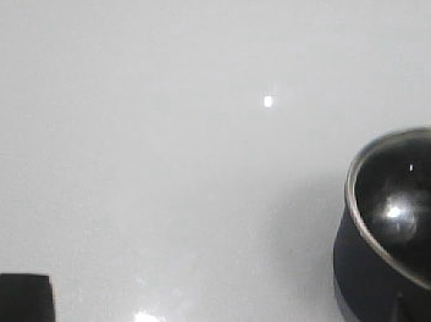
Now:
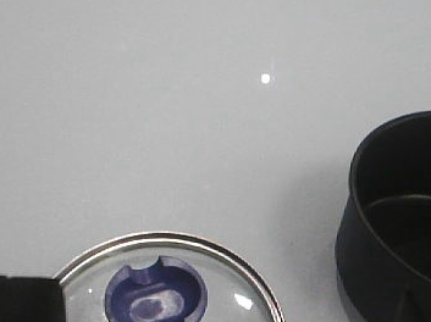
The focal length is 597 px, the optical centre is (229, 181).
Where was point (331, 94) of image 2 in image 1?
[329, 114]
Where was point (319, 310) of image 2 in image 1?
[317, 314]
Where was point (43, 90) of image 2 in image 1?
[53, 109]
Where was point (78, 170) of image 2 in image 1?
[85, 182]
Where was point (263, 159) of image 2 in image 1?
[263, 173]
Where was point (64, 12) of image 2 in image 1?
[74, 38]
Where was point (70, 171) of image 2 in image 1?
[77, 183]
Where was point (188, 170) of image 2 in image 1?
[191, 182]
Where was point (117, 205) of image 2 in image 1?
[122, 215]
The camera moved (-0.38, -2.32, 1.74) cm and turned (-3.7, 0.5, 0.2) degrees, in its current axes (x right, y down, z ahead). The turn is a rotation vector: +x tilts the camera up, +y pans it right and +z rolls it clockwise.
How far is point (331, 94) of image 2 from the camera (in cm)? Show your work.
Same point in image 1: (329, 114)
Lens distortion: small
Without the rotation = (329, 114) rotated by (3.7, -0.5, -0.2) degrees = (324, 74)
Shift in y = 74 − 94 = -20 px
Pixels from centre = 74 − 181 = -107 px
Depth = (focal length × move down − pixels from centre × move ahead) ÷ shift = (597 × (-2.32) − (-107) × 1.74) ÷ (-20) = (-1385.04 − (-186.18)) ÷ (-20) = -1198.86 ÷ (-20) = 59.9 cm
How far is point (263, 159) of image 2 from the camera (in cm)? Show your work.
Same point in image 1: (263, 173)
Lens distortion: small
Without the rotation = (263, 173) rotated by (3.7, -0.5, -0.2) degrees = (258, 134)
Shift in y = 134 − 159 = -25 px
Pixels from centre = 134 − 181 = -47 px
Depth = (focal length × move down − pixels from centre × move ahead) ÷ shift = (597 × (-2.32) − (-47) × 1.74) ÷ (-25) = (-1385.04 − (-81.78)) ÷ (-25) = -1303.26 ÷ (-25) = 52.1 cm
